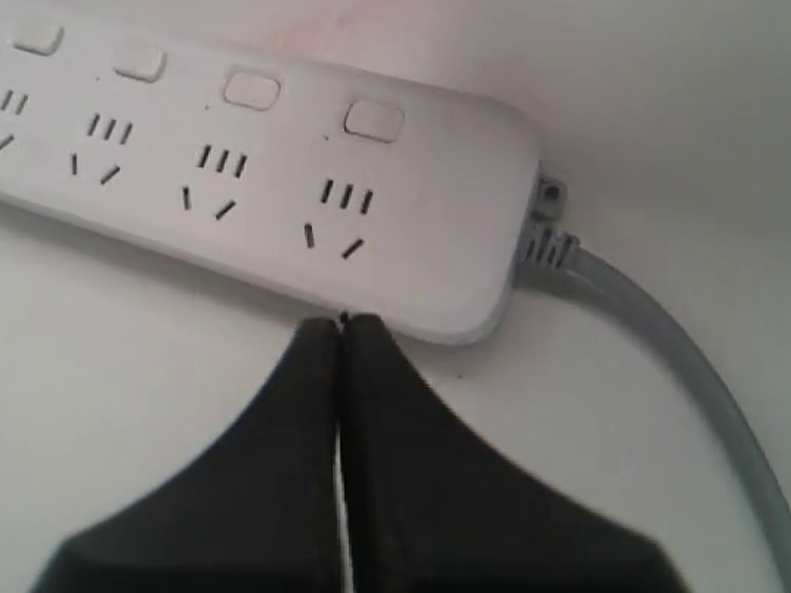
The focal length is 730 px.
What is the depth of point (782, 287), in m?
0.206
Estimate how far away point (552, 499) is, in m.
0.067
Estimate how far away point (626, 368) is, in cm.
20.9
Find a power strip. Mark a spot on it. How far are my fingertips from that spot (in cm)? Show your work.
Where the fingertips would meet: at (344, 399), depth ≈ 12.0 cm
Power strip: at (334, 187), depth ≈ 20.7 cm
Forward = object depth - fingertip depth = 20.7 - 12.0 = 8.7 cm
Right of the fingertips ≈ -0.2 cm
Down from the fingertips ≈ -3.7 cm
Total distance = √(forward² + right² + down²) = √(8.7² + (-0.2)² + (-3.7)²) = 9.5 cm
